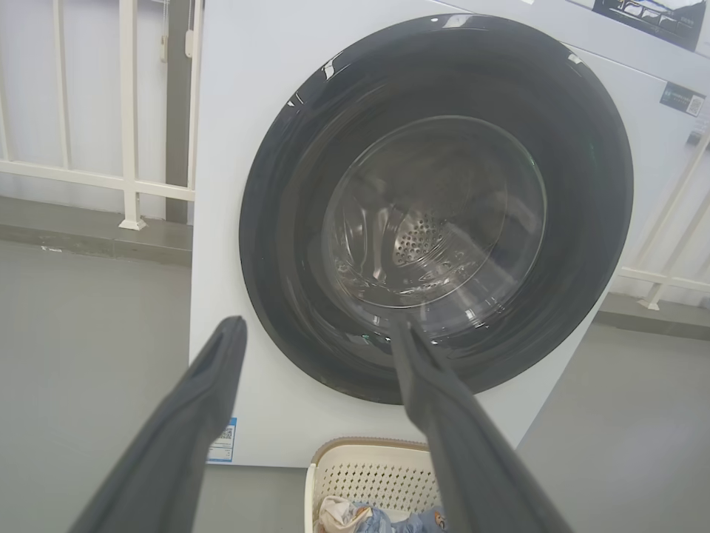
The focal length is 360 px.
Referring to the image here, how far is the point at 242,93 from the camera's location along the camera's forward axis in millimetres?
382

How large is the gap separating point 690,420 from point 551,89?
49.02 inches

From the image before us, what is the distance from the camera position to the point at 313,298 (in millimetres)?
477

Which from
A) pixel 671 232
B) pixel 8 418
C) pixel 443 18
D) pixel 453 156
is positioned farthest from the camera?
pixel 671 232

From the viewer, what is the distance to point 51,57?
1064 mm

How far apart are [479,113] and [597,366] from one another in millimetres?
1217

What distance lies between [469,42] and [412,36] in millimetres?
59

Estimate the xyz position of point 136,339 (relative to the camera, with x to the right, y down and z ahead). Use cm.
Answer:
(-54.9, 18.4, 86.6)

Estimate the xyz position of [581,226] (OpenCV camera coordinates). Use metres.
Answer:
(0.292, -0.050, 0.489)

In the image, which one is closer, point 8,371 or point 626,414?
point 8,371

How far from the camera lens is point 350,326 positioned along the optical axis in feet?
1.673

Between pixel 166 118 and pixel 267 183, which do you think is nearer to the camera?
pixel 267 183

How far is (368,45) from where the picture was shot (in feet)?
1.194

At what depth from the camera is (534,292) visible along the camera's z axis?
532 millimetres

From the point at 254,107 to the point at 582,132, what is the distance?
368 millimetres

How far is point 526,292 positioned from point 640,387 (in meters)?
1.037

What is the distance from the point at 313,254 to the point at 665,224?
187.4cm

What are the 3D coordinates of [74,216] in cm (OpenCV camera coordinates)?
(-103.8, -18.7, 126.9)

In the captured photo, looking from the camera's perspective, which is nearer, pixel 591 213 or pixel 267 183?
pixel 267 183

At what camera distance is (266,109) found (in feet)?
1.286

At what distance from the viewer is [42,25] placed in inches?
40.39

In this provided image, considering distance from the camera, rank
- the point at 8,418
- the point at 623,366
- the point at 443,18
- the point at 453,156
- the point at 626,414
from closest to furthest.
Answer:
the point at 443,18
the point at 453,156
the point at 8,418
the point at 626,414
the point at 623,366

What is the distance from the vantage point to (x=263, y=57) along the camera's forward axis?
0.374 meters
